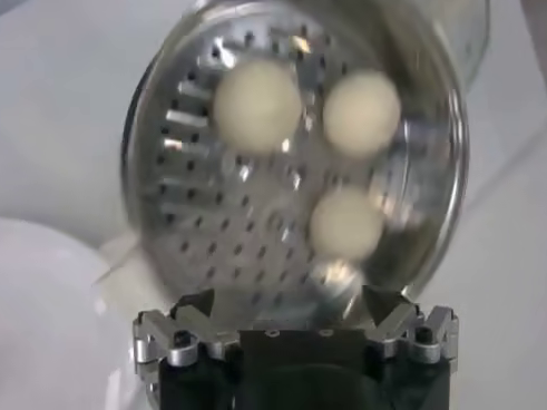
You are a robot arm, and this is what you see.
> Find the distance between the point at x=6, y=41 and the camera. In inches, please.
14.4 inches
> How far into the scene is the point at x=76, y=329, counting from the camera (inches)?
16.5 inches
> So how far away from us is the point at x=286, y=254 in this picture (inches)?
14.2 inches
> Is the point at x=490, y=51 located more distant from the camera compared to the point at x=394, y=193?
yes
